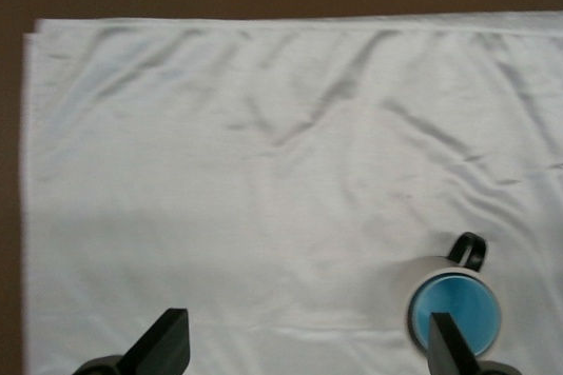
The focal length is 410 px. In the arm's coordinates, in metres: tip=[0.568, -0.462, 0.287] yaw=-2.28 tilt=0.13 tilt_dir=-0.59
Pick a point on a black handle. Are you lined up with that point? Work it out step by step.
Black handle: at (471, 244)
Where the gripper would land: (331, 241)
Error right in the image ≈ 0.139 m
Error up in the image ≈ 0.001 m
Image right, in the arm's axes = (cos(yaw), sin(yaw)) = (cos(-2.28), sin(-2.28)) = (-0.651, -0.759)
Image up, in the arm's axes = (-sin(yaw), cos(yaw)) = (0.759, -0.651)
Move = error right × image right + error up × image up = 0.139 × (-0.651, -0.759) + 0.001 × (0.759, -0.651) = (-0.090, -0.106) m
New position = tip + move = (0.568, -0.462) + (-0.090, -0.106) = (0.478, -0.568) m
Length of the move = √((-0.090)² + (-0.106)²) = 0.139 m
Lined up (within 0.02 m)? 0.139 ≥ 0.02, so no
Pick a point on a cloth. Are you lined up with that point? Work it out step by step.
Cloth: at (246, 174)
Where the gripper would land: (331, 241)
Error right in the image ≈ -0.095 m
Error up in the image ≈ 0.077 m
Image right, in the arm's axes = (cos(yaw), sin(yaw)) = (cos(-2.28), sin(-2.28)) = (-0.651, -0.759)
Image up, in the arm's axes = (-sin(yaw), cos(yaw)) = (0.759, -0.651)
Move = error right × image right + error up × image up = -0.095 × (-0.651, -0.759) + 0.077 × (0.759, -0.651) = (0.120, 0.022) m
New position = tip + move = (0.568, -0.462) + (0.120, 0.022) = (0.688, -0.440) m
Length of the move = √(0.120² + 0.022²) = 0.122 m
Lined up (within 0.02 m)? 0.122 ≥ 0.02, so no
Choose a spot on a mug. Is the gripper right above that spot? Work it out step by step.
Mug: at (439, 282)
Where the gripper would land: (331, 241)
Error right in the image ≈ 0.101 m
Error up in the image ≈ -0.030 m
Image right, in the arm's axes = (cos(yaw), sin(yaw)) = (cos(-2.28), sin(-2.28)) = (-0.651, -0.759)
Image up, in the arm's axes = (-sin(yaw), cos(yaw)) = (0.759, -0.651)
Move = error right × image right + error up × image up = 0.101 × (-0.651, -0.759) + (-0.030) × (0.759, -0.651) = (-0.089, -0.057) m
New position = tip + move = (0.568, -0.462) + (-0.089, -0.057) = (0.479, -0.519) m
Length of the move = √((-0.089)² + (-0.057)²) = 0.106 m
Lined up (within 0.02 m)? 0.106 ≥ 0.02, so no
